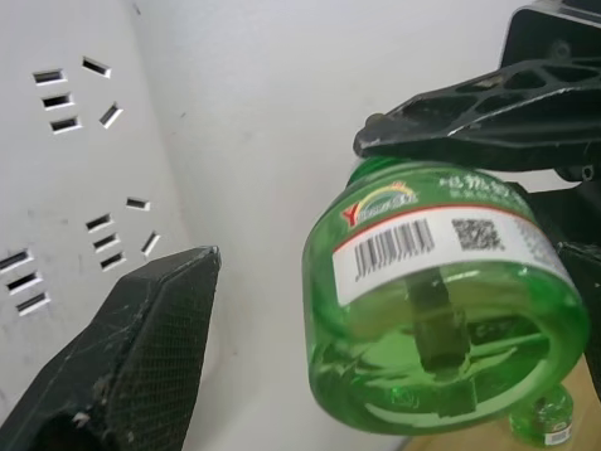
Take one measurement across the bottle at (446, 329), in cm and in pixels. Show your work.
Actual size: about 4.9 cm
Endpoints: (439, 163), (451, 429)
Size in pixels = sqrt((451 - 439)^2 + (429 - 163)^2) = 266 px
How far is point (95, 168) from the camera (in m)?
0.14
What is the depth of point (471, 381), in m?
0.09
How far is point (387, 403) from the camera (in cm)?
8.5
